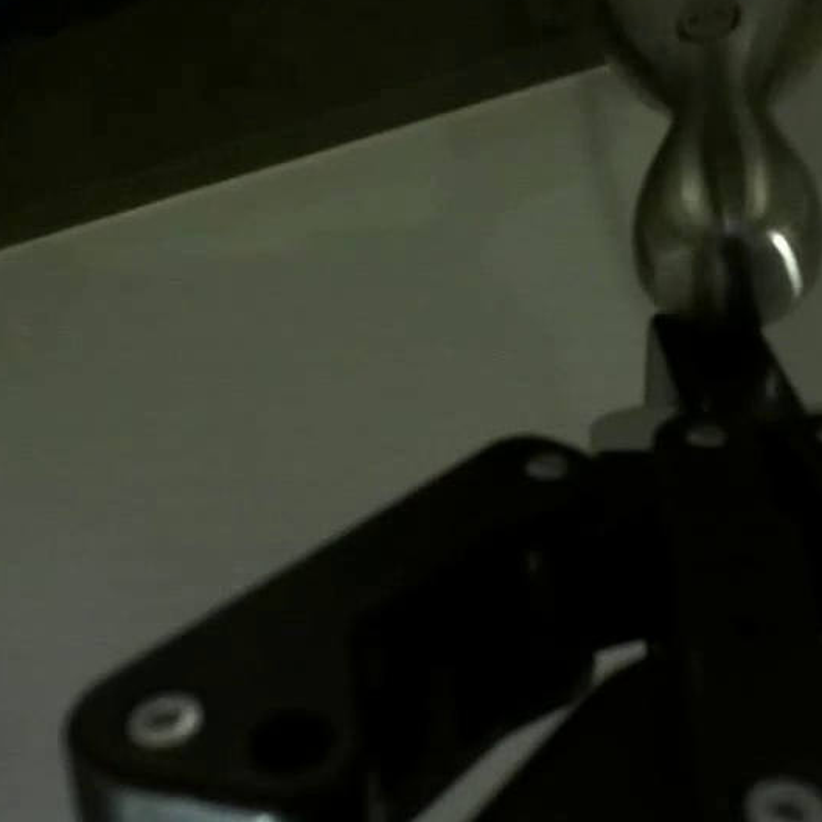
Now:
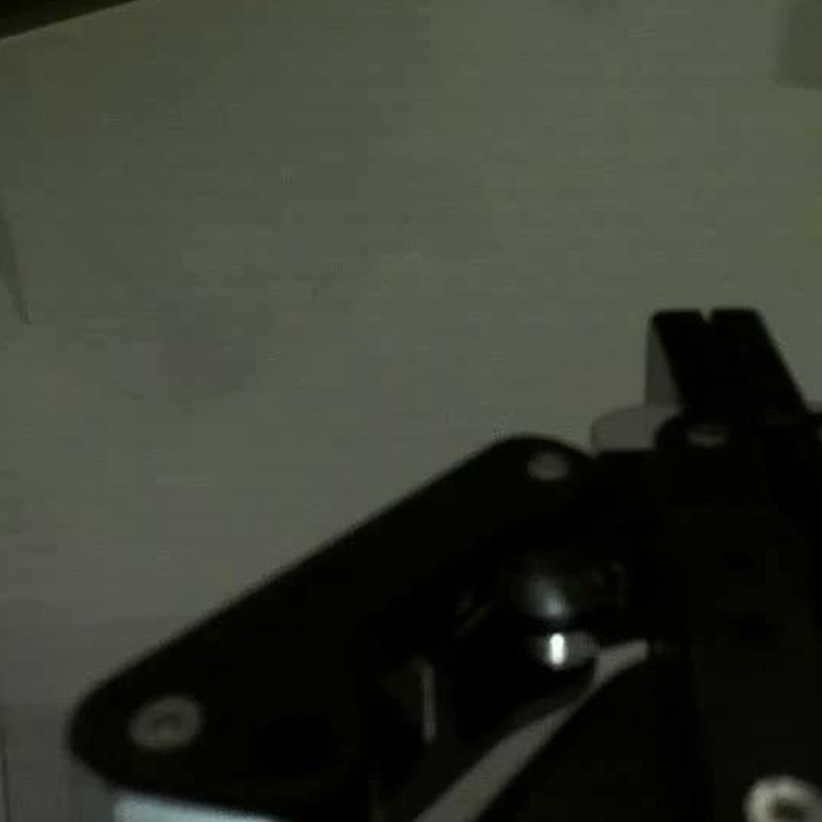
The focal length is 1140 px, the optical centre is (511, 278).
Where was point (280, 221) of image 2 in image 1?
[18, 580]
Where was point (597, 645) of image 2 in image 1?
on the gripper
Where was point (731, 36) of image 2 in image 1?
[605, 327]
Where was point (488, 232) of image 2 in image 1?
hidden
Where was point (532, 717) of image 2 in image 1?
on the gripper
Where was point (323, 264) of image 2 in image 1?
[69, 642]
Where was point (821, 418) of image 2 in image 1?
on the gripper
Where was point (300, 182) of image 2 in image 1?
[49, 526]
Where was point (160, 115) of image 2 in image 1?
out of view
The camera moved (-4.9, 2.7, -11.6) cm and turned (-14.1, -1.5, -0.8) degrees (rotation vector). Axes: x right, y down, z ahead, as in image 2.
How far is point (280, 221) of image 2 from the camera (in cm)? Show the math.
Match in image 1: (18, 580)
Lens distortion: small
Without the rotation = (18, 580) rotated by (14.1, 1.5, 0.8) degrees = (66, 285)
Shift in x = 66 - 280 = -214 px
Pixels from centre = 66 - 511 = -445 px
Depth = (focal length * move right - pixels from centre * move ahead) / shift = (1140 * (-4.9) - (-445) * (-11.6)) / (-214) = (-5586 - 5162) / (-214) = -10748 / (-214) = 50.2 cm
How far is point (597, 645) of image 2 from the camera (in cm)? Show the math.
Match in image 1: it moves with the camera, so can't triangulate
Depth by eye ≈ 12.8 cm
